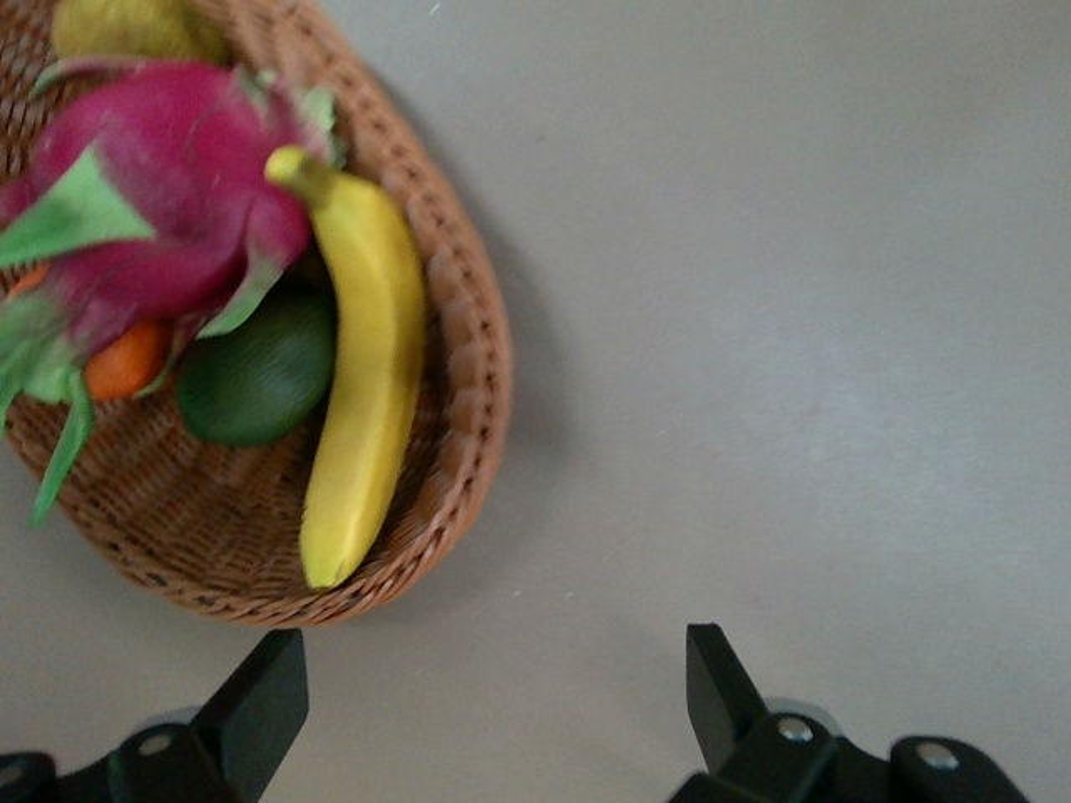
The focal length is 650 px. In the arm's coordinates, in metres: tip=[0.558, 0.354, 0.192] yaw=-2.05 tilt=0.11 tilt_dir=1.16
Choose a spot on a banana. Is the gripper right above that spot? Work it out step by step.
Banana: at (362, 233)
Going straight down, the gripper lands at: (556, 469)
Error right in the image ~ -0.075 m
Error up in the image ~ 0.118 m
Image right, in the arm's axes = (cos(yaw), sin(yaw)) = (cos(-2.05), sin(-2.05)) = (-0.461, -0.887)
Image up, in the arm's axes = (-sin(yaw), cos(yaw)) = (0.887, -0.461)
Move = error right * image right + error up * image up = -0.075 * (-0.461, -0.887) + 0.118 * (0.887, -0.461) = (0.139, 0.012) m
Target = tip + move = (0.558, 0.354) + (0.139, 0.012) = (0.697, 0.366) m
Length of the move = sqrt(0.139**2 + 0.012**2) = 0.140 m
Lined up (within 0.02 m)? 0.140 >= 0.02, so no
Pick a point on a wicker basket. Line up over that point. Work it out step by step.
Wicker basket: at (194, 519)
Going straight down, the gripper lands at: (556, 469)
Error right in the image ~ -0.186 m
Error up in the image ~ -0.020 m
Image right, in the arm's axes = (cos(yaw), sin(yaw)) = (cos(-2.05), sin(-2.05)) = (-0.461, -0.887)
Image up, in the arm's axes = (-sin(yaw), cos(yaw)) = (0.887, -0.461)
Move = error right * image right + error up * image up = -0.186 * (-0.461, -0.887) + (-0.020) * (0.887, -0.461) = (0.068, 0.174) m
Target = tip + move = (0.558, 0.354) + (0.068, 0.174) = (0.626, 0.528) m
Length of the move = sqrt(0.068**2 + 0.174**2) = 0.187 m
Lined up already (within 0.02 m)? 0.187 >= 0.02, so no
